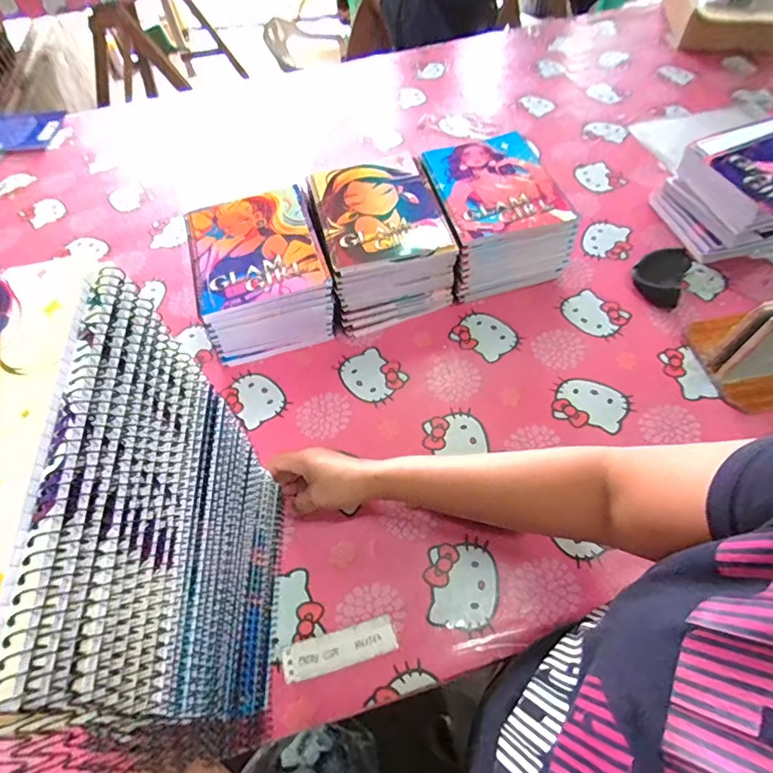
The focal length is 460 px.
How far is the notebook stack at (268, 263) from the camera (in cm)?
62.5
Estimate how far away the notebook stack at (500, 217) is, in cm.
65.8
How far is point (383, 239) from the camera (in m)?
0.585
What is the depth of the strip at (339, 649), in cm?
43.4
